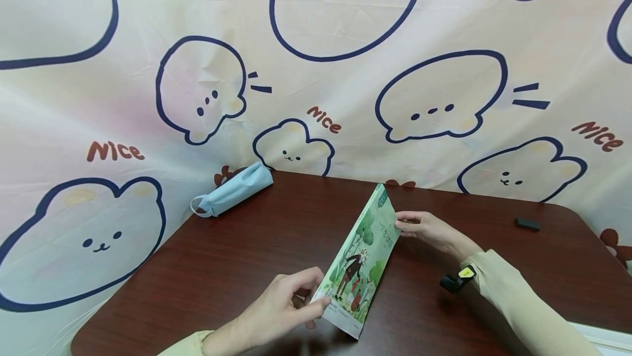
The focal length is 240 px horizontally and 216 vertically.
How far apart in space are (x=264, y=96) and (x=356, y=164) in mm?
330

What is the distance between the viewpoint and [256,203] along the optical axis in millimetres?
674

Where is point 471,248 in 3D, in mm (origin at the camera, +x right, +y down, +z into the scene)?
(265, 138, 417)

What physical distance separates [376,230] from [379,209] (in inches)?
1.60

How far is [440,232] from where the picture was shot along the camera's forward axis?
0.44m

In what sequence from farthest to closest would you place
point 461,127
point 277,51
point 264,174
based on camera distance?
point 264,174 > point 461,127 > point 277,51

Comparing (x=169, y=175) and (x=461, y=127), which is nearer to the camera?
(x=169, y=175)

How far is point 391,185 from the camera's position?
729 mm

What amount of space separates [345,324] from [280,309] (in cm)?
13.0

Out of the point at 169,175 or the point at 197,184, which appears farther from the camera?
the point at 197,184

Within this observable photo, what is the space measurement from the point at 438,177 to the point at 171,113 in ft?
2.26

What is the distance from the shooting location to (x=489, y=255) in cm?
38.8

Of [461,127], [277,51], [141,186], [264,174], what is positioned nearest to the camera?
[141,186]

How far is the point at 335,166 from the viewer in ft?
2.39

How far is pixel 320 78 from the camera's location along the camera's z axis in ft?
1.79

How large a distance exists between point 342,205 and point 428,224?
0.26 metres

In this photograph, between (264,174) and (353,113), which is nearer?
(353,113)

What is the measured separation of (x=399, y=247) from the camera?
0.54 metres

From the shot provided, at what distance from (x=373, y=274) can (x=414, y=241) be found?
6.97 inches

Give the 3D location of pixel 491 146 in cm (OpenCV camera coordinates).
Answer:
(41.7, -8.6, 58.1)

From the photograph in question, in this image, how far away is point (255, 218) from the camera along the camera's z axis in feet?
2.03

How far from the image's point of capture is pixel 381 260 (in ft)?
1.46

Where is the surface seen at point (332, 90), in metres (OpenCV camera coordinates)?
(0.024, -0.233, 0.562)
